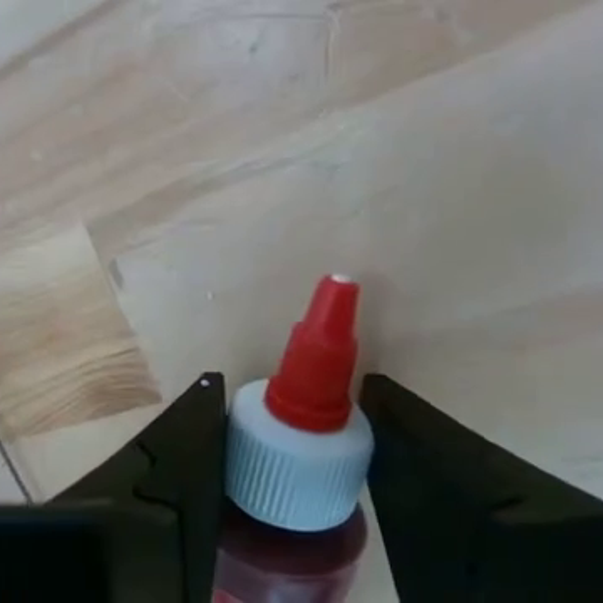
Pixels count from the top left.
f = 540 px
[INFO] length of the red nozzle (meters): 0.028
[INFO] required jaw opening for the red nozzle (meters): 0.013
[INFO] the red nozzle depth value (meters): 0.091
